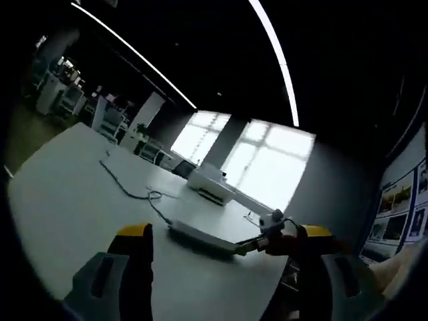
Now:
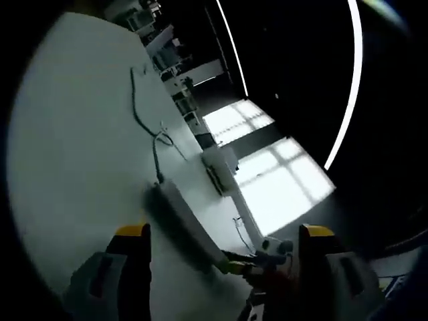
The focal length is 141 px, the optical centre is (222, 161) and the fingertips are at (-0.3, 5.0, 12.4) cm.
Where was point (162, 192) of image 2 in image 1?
[177, 229]
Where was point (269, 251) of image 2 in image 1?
[266, 225]
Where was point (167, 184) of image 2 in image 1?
[176, 223]
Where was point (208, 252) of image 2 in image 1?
[228, 249]
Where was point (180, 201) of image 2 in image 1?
[192, 230]
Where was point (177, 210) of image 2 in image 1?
[195, 236]
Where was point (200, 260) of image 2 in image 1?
[225, 257]
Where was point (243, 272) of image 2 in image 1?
[255, 247]
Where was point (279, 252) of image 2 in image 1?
[276, 221]
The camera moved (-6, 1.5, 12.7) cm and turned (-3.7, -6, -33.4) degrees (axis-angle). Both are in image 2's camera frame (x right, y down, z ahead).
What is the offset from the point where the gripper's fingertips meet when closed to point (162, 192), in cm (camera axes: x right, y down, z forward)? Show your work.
Match in image 1: (177, 229)
Lens distortion: too large to triangulate
Depth ≈ 18.7 cm
Right of the camera ≈ -8.7 cm
Down from the camera ≈ 4.5 cm
Offset = (right, down, depth) − fingertips = (-8.7, 4.5, 18.7) − (-0.3, 5.0, 12.4) = (-8.4, -0.5, 6.3) cm
If I closed now, would that point be between the fingertips? no
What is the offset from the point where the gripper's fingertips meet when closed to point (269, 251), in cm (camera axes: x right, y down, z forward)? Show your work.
Match in image 1: (266, 225)
Lens distortion: too large to triangulate
Depth ≈ 27.0 cm
Right of the camera ≈ 11.0 cm
Down from the camera ≈ 21.5 cm
Offset = (right, down, depth) − fingertips = (11.0, 21.5, 27.0) − (-0.3, 5.0, 12.4) = (11.3, 16.5, 14.6) cm
If I closed now, would that point be between the fingertips? no
